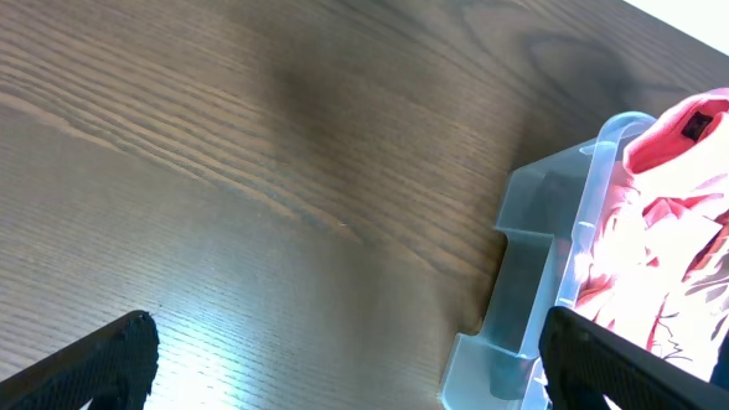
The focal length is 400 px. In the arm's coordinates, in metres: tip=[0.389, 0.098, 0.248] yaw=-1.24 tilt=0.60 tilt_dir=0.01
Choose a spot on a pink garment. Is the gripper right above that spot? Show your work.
Pink garment: pixel (668, 197)
Spot straight below the gripper: (274, 260)
Gap right in the picture ≈ 0.234 m
Gap up in the picture ≈ 0.048 m
Picture right, in the arm's axes = (cos(yaw), sin(yaw)) = (cos(-1.24), sin(-1.24)) = (0.325, -0.946)
Picture up, in the arm's axes = (-sin(yaw), cos(yaw)) = (0.946, 0.325)
Move = gap right × picture right + gap up × picture up = 0.234 × (0.325, -0.946) + 0.048 × (0.946, 0.325) = (0.121, -0.206) m
Goal = tip + move = (0.389, 0.098) + (0.121, -0.206) = (0.510, -0.108) m
Distance to move = √(0.121² + (-0.206)²) = 0.239 m
Lined up (within 0.02 m)? 0.239 ≥ 0.02, so no
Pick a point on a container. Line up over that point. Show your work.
Container: pixel (556, 191)
Spot straight below the gripper: (274, 260)
Gap right in the picture ≈ 0.218 m
Gap up in the picture ≈ 0.058 m
Picture right, in the arm's axes = (cos(yaw), sin(yaw)) = (cos(-1.24), sin(-1.24)) = (0.325, -0.946)
Picture up, in the arm's axes = (-sin(yaw), cos(yaw)) = (0.946, 0.325)
Move = gap right × picture right + gap up × picture up = 0.218 × (0.325, -0.946) + 0.058 × (0.946, 0.325) = (0.126, -0.187) m
Goal = tip + move = (0.389, 0.098) + (0.126, -0.187) = (0.515, -0.089) m
Distance to move = √(0.126² + (-0.187)²) = 0.225 m
Lined up before moving (within 0.02 m)? 0.225 ≥ 0.02, so no
